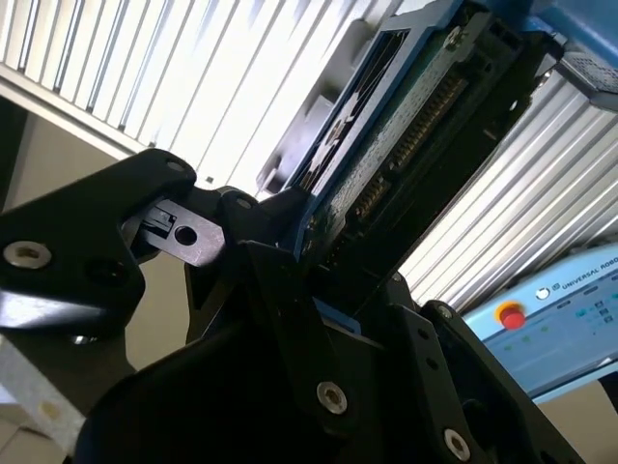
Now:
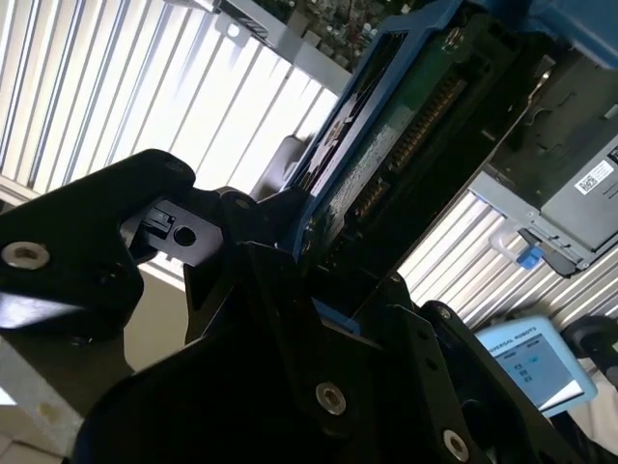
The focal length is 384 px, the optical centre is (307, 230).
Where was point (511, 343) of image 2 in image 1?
[594, 275]
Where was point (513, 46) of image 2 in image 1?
moved
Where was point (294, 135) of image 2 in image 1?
[361, 20]
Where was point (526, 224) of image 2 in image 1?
out of view
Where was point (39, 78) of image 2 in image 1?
out of view
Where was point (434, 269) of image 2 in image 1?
[509, 188]
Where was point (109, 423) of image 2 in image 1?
on the gripper
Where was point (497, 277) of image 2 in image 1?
[580, 198]
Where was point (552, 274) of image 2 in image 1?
out of view
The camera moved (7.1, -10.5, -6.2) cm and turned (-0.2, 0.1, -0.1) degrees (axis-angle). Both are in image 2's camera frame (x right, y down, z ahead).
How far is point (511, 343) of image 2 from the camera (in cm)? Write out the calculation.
Same point in image 1: (594, 275)
Lens distortion: small
Without the rotation = (594, 275) rotated by (0.2, -0.1, 0.1) degrees = (593, 274)
Disparity in x = 593 - 511 = 82 px
Pixels from centre = 593 - 307 = 286 px
Depth = (focal length × move right - pixels from centre × move ahead) / disparity = (384 × 7.1 - 286 × (-6.2)) / 82 = (2726.4 - (-1773.2)) / 82 = 4499.6 / 82 = 54.9 cm
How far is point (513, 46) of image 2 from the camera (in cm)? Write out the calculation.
Same point in image 1: it moved, so can't triangulate
Depth by eye ≈ 9.2 cm
